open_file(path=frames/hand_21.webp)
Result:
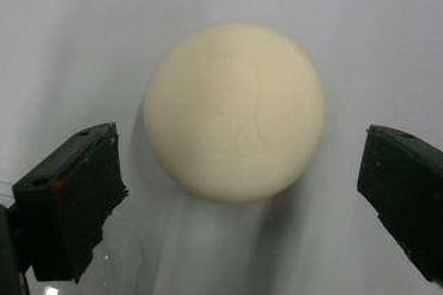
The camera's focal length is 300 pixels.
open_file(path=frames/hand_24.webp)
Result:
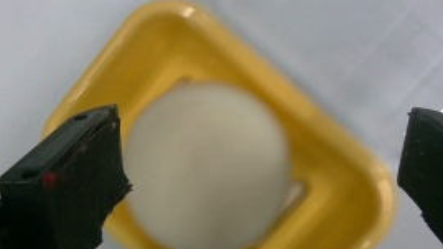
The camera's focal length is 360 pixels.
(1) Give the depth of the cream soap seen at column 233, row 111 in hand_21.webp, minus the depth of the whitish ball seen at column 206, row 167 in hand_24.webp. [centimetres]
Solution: -3.0 centimetres.
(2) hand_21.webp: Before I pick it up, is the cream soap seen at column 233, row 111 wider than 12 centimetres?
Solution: No.
